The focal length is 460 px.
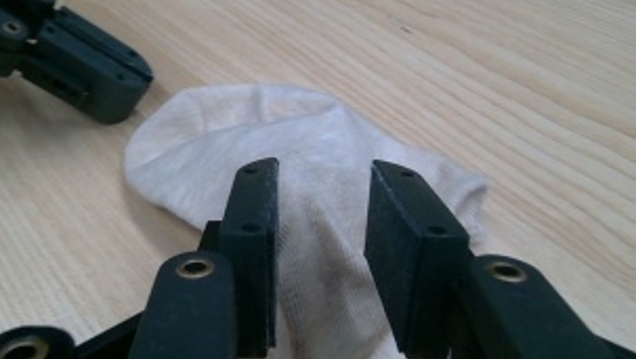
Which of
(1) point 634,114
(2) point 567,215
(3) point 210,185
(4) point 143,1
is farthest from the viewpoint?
(4) point 143,1

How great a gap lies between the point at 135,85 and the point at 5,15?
4.7 cm

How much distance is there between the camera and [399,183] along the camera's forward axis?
0.305 ft

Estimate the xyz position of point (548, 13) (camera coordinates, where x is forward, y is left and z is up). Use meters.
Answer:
(0.245, -0.119, 0.086)

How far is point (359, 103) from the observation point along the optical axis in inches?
7.59

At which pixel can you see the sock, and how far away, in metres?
(305, 160), 0.140 metres

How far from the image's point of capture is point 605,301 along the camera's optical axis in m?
0.141

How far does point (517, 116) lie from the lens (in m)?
0.192

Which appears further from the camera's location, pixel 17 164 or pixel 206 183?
pixel 17 164

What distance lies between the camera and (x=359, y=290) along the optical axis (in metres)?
0.114

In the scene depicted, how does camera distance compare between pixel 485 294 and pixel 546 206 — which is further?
pixel 546 206

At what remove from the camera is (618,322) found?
0.449 feet

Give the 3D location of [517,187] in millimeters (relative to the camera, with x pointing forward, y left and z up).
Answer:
(168, -71, -3)

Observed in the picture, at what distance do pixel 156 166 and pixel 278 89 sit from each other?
2.23 inches

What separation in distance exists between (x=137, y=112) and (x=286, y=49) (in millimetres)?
76

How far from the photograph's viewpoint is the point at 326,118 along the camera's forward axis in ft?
0.535

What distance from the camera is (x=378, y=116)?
18.9cm

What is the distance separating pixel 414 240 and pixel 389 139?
0.331ft
